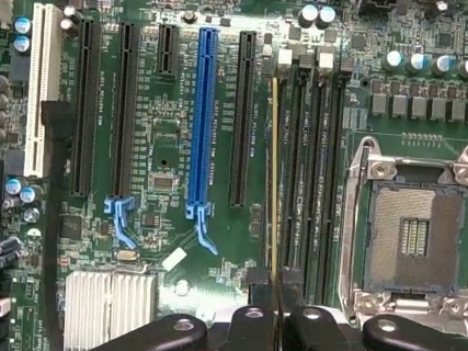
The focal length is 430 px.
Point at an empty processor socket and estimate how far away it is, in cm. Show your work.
Position in the image: (414, 234)
Edge pixels: (411, 290), (418, 187)
Span in the image = √((418 − 411)² + (290 − 187)²) = 103 px
Real span ≈ 5.5 cm
Distance from the camera = focal length × real span ÷ span in the image = 430 × 5.5 ÷ 103 = 23.0 cm
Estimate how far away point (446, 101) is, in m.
0.225
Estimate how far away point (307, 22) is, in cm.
22.2
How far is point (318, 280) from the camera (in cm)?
22.7
